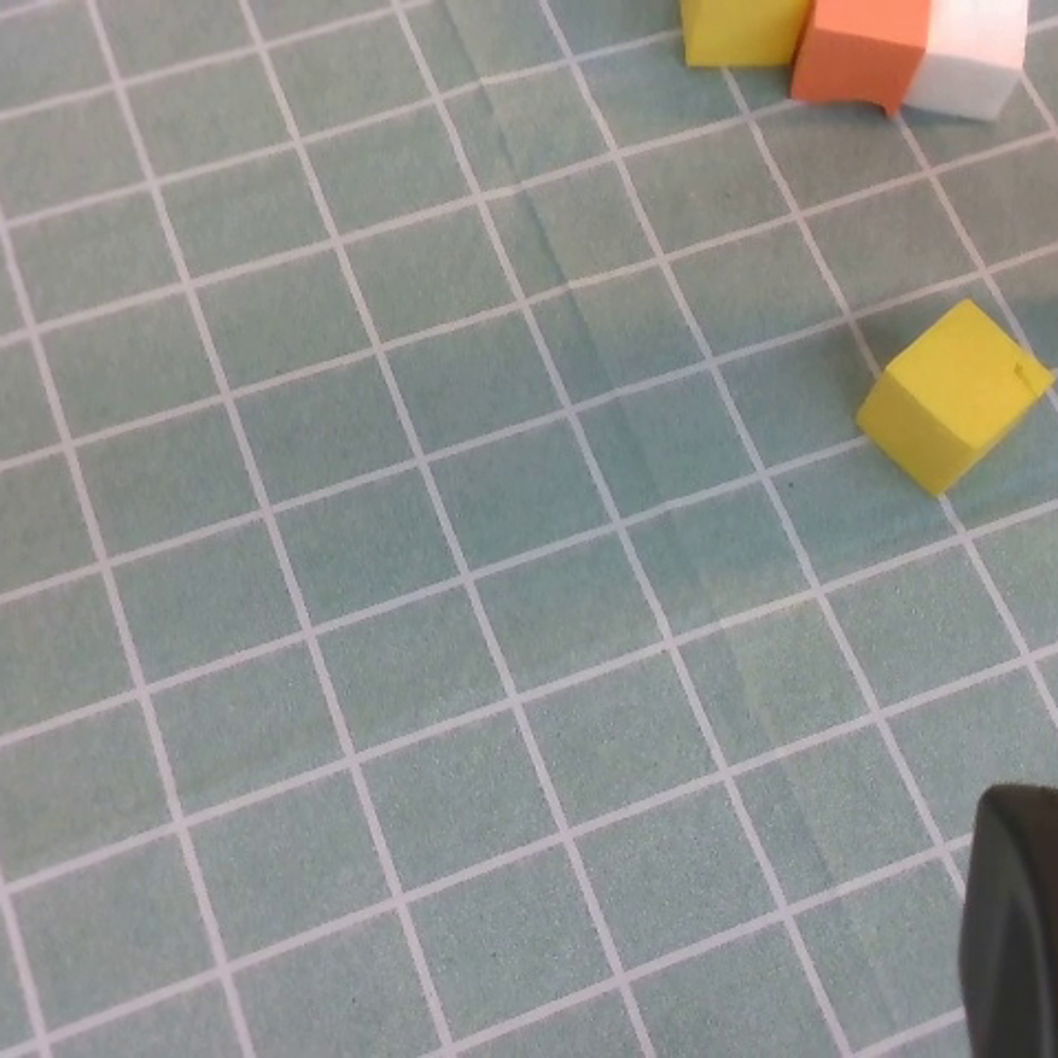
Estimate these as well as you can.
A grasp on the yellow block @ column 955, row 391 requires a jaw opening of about 48 mm.
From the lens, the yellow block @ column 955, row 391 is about 376 mm away.
